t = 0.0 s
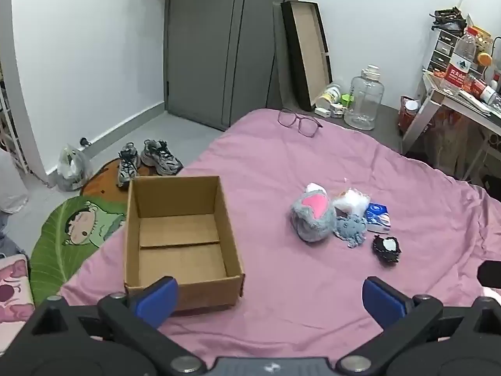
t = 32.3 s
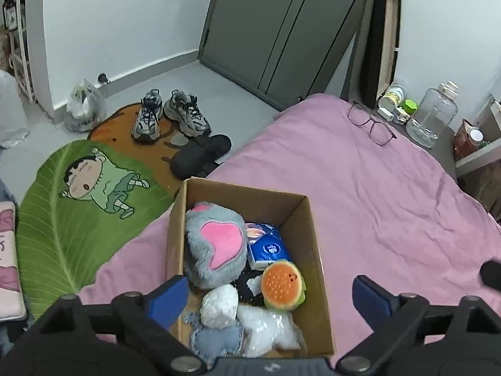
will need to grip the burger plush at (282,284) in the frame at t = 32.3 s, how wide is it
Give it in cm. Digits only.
5.2
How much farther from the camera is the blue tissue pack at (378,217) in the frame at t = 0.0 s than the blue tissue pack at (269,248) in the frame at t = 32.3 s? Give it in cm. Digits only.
19.9
